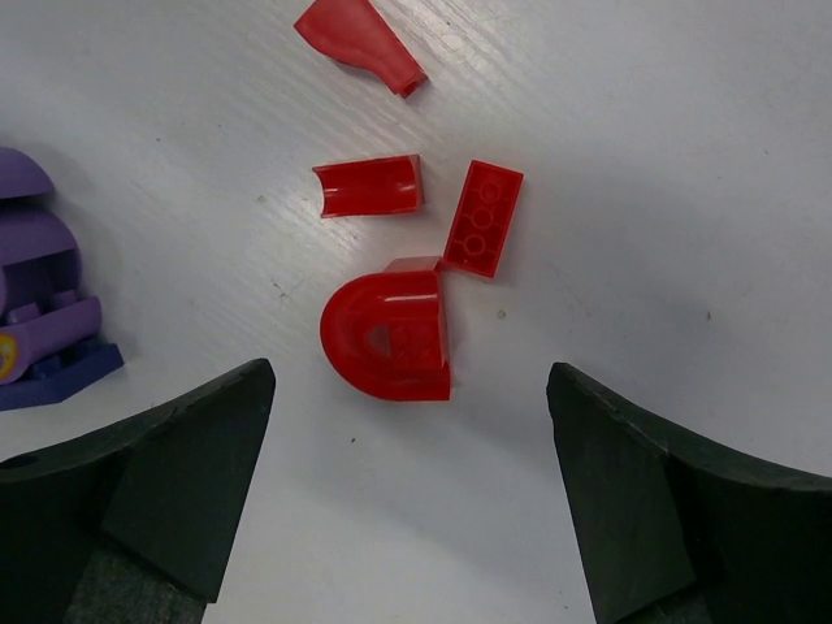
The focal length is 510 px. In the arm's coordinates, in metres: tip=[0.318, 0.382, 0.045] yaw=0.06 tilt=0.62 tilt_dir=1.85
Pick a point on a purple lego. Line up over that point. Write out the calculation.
Purple lego: at (53, 354)
Where the gripper would land: (414, 360)
Error right in the image ≈ -0.126 m
Error up in the image ≈ -0.004 m
Image right, in the arm's axes = (cos(yaw), sin(yaw)) = (cos(0.06), sin(0.06)) = (0.998, 0.060)
Image up, in the arm's axes = (-sin(yaw), cos(yaw)) = (-0.060, 0.998)
Move = error right × image right + error up × image up = -0.126 × (0.998, 0.060) + (-0.004) × (-0.060, 0.998) = (-0.126, -0.012) m
Target = tip + move = (0.318, 0.382) + (-0.126, -0.012) = (0.192, 0.370) m
Distance to move = √((-0.126)² + (-0.012)²) = 0.127 m
Lined up to begin with (within 0.02 m)? 0.127 ≥ 0.02, so no
